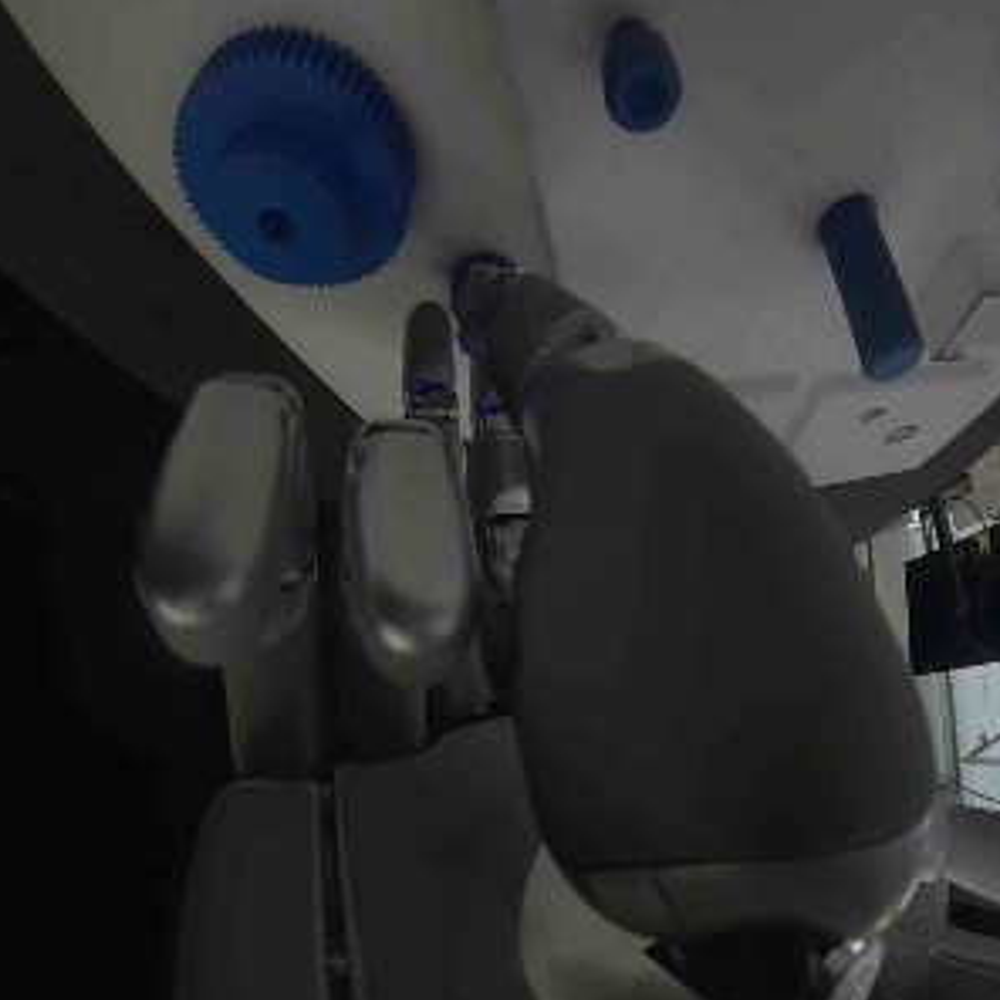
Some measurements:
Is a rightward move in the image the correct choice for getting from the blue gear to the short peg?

yes

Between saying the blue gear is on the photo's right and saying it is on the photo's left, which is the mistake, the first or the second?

the first

